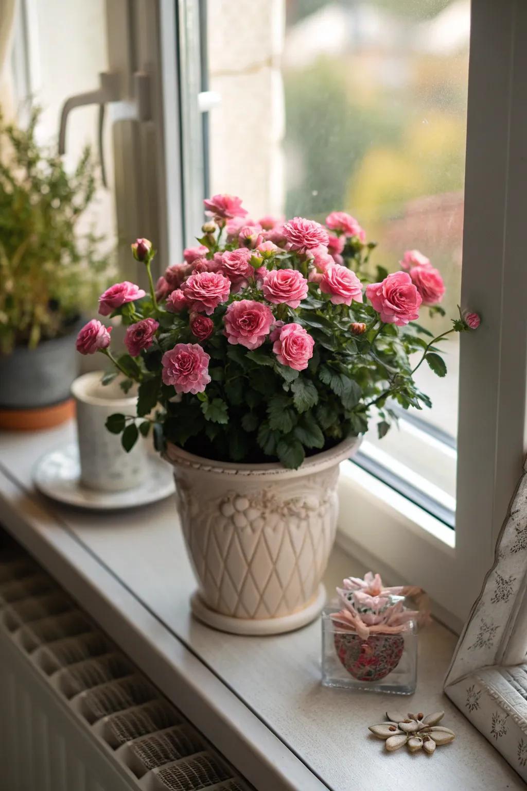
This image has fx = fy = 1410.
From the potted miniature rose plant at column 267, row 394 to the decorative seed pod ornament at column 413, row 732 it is 0.265 m.
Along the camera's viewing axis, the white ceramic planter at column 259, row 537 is 1.077 m out.
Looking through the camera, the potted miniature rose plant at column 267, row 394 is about 1.025 m away.
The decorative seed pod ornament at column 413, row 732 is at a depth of 1.012 m.
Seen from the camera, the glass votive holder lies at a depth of 1.047 m.
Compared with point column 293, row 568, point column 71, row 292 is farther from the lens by 0.397 m.
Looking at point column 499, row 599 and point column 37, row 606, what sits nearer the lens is point column 499, row 599.
